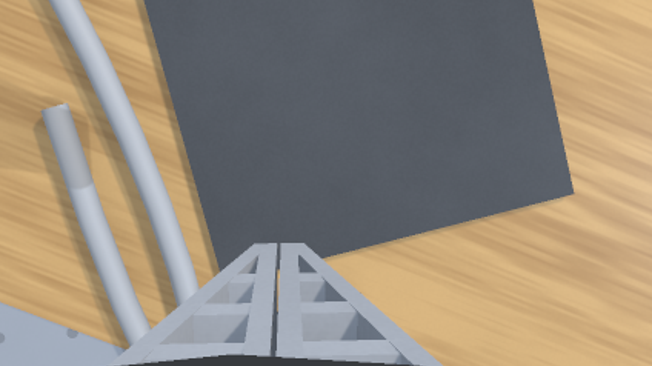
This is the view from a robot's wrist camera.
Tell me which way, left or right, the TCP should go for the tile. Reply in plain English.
Right, that's it.
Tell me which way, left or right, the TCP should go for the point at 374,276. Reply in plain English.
Right, that's it.
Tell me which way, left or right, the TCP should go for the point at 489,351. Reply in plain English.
Right, that's it.
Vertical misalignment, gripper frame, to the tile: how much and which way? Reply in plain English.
Around 4.0cm up, I think.
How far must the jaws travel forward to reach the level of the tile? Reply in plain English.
The tile: 5.1cm.
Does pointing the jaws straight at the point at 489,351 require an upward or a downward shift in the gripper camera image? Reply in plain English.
I'd say down.
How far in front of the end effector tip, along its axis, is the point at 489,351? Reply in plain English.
That'd be 5.0cm.
